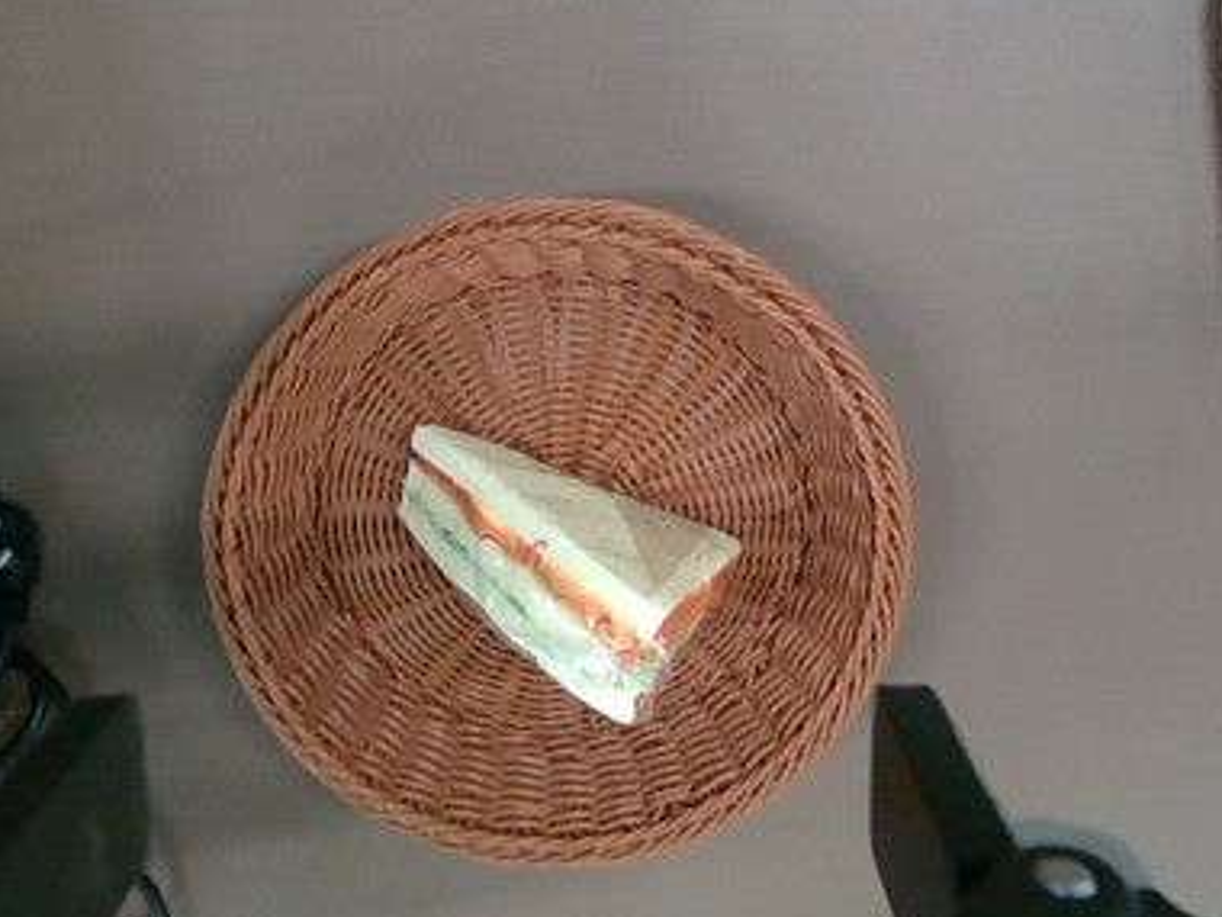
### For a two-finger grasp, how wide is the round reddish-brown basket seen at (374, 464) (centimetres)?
Roughly 29.1 centimetres.

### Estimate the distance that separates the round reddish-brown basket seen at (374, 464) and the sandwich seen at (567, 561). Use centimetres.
Roughly 12.7 centimetres.

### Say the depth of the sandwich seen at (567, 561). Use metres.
Roughly 0.464 metres.

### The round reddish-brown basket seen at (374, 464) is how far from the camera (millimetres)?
Roughly 548 millimetres.

